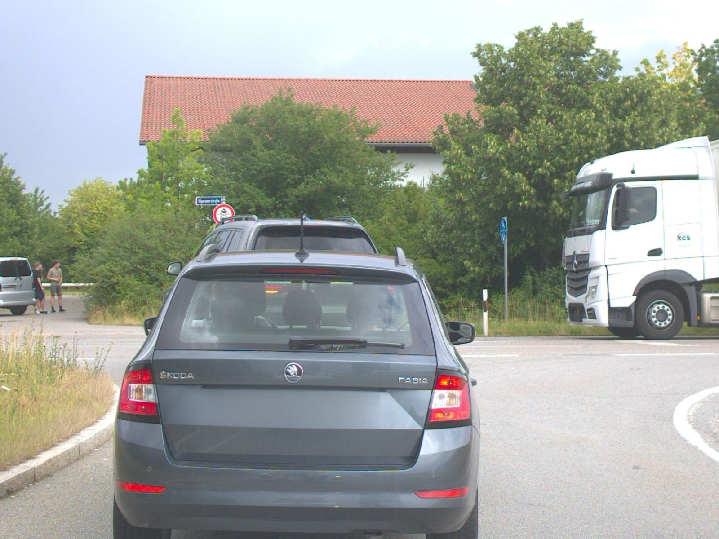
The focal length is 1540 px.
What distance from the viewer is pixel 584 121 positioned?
133 ft

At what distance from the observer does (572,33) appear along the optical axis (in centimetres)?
4263

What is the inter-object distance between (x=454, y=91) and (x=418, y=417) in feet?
208

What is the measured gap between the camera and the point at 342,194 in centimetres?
4807

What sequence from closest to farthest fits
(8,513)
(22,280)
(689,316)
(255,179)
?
1. (8,513)
2. (689,316)
3. (255,179)
4. (22,280)

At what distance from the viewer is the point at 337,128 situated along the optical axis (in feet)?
155

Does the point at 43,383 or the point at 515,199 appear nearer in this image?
the point at 43,383

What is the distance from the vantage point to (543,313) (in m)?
41.2

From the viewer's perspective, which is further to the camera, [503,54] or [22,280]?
[22,280]

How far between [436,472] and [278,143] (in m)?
42.7

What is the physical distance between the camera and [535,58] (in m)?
41.9

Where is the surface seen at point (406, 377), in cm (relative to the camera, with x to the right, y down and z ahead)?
(19, 43, 623)

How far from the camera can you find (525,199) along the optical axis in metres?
41.5

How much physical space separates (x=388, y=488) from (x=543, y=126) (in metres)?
34.9

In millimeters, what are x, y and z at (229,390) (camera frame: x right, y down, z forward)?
(-522, 482, 6167)

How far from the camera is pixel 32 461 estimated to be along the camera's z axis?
31.5 ft

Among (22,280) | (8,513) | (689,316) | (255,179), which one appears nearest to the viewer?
(8,513)

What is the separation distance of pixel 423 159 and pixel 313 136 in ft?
37.2

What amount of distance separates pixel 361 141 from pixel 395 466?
41594 millimetres

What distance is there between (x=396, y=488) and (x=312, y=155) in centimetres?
4239

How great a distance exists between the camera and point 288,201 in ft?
156

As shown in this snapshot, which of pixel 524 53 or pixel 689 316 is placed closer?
pixel 689 316

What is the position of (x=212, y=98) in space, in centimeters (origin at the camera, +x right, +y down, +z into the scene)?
(-623, -718, 6508)
